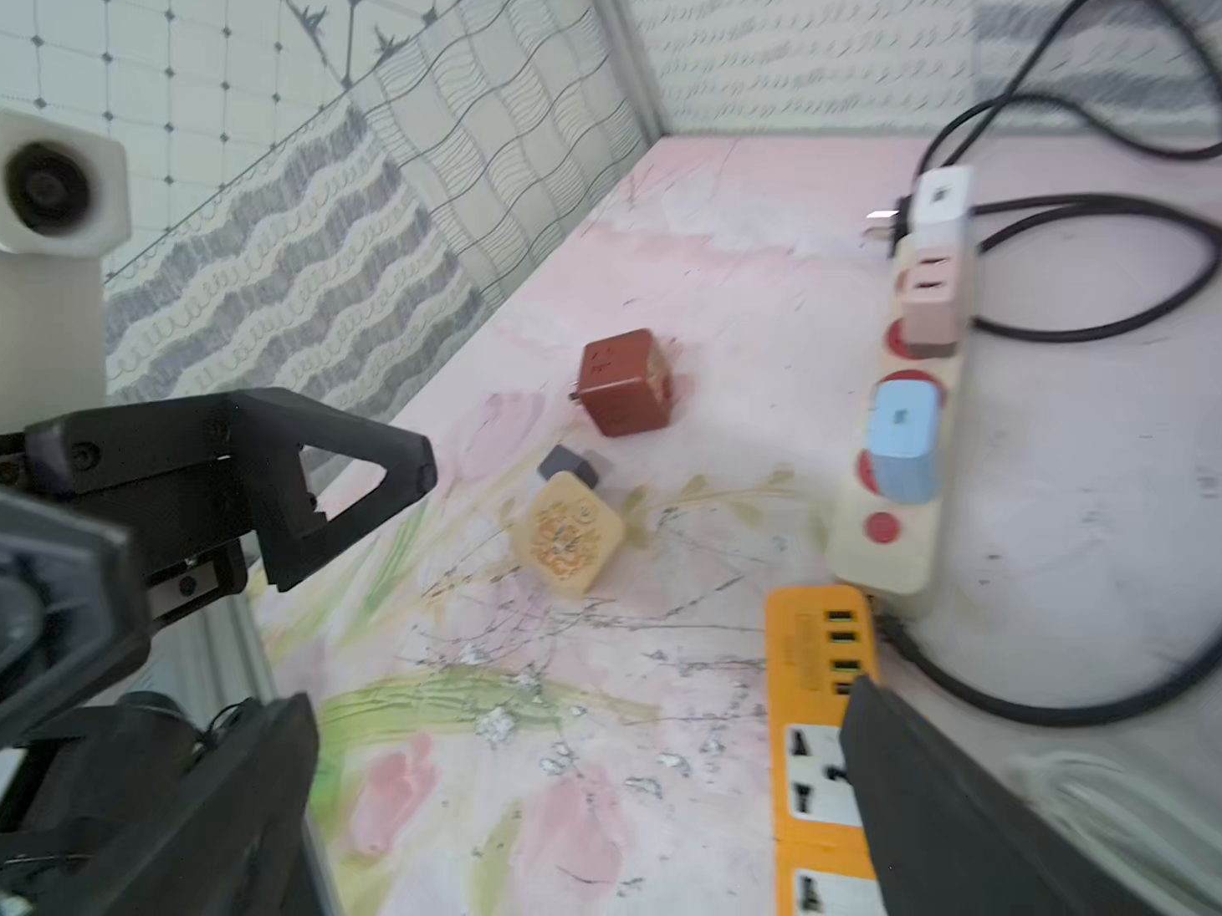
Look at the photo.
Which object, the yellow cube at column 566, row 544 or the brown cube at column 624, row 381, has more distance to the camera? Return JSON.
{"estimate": "brown cube"}
